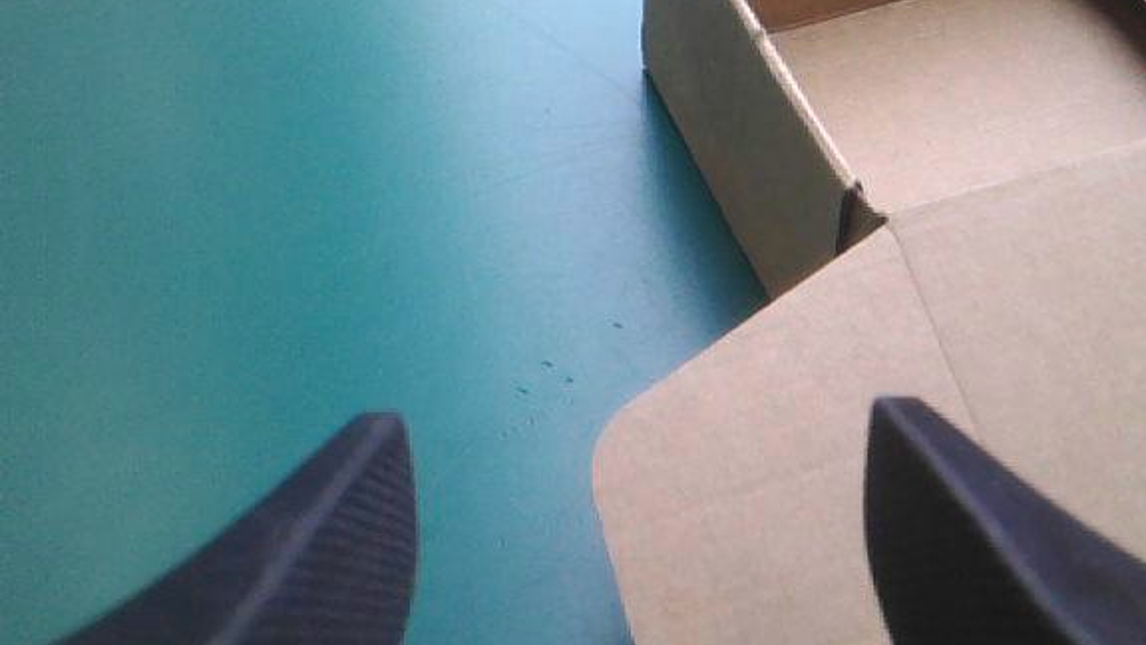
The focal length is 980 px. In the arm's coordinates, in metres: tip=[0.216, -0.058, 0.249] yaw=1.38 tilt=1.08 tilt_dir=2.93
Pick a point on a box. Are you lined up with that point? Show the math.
Box: at (1049, 215)
Going straight down, the gripper lands: below the picture
Error right in the picture ≈ 0.112 m
Error up in the picture ≈ 0.112 m
Picture right, in the arm's axes = (cos(yaw), sin(yaw)) = (cos(1.38), sin(1.38)) = (0.190, 0.982)
Picture up, in the arm's axes = (-sin(yaw), cos(yaw)) = (-0.982, 0.190)
Move = error right × picture right + error up × picture up = 0.112 × (0.190, 0.982) + 0.112 × (-0.982, 0.190) = (-0.089, 0.131) m
Goal = tip + move = (0.216, -0.058) + (-0.089, 0.131) = (0.127, 0.073) m
Length of the move = √((-0.089)² + 0.131²) = 0.158 m
Lined up (within 0.02 m)? 0.158 ≥ 0.02, so no
